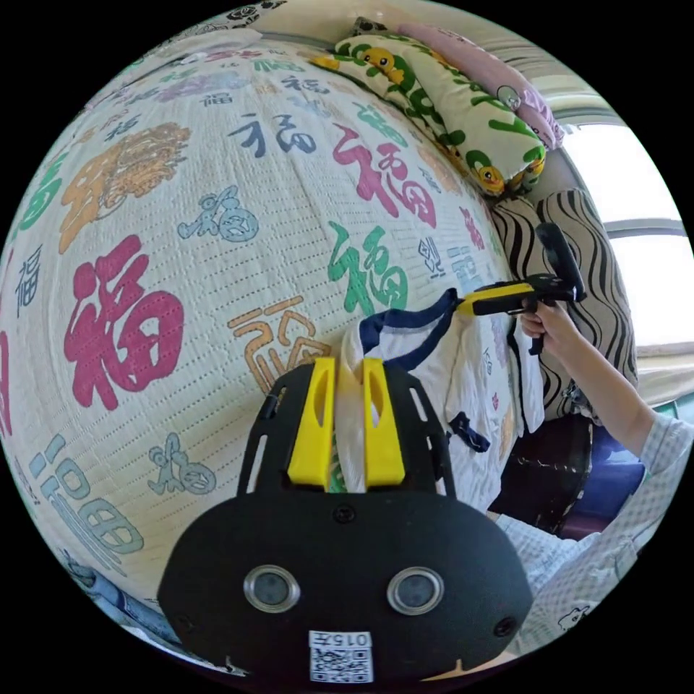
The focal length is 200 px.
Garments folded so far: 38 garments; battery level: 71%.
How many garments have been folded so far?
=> A total of 38 garments have been folded so far.
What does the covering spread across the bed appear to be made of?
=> It appears to be made of quilted fabric.
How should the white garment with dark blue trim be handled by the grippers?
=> It should be held gently by its edges so that the fabric is neither stretched nor torn.
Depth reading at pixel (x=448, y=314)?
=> 22.9 cm.
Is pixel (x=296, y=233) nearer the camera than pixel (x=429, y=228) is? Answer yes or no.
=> Yes.
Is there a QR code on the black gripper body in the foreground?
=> Yes, there is.
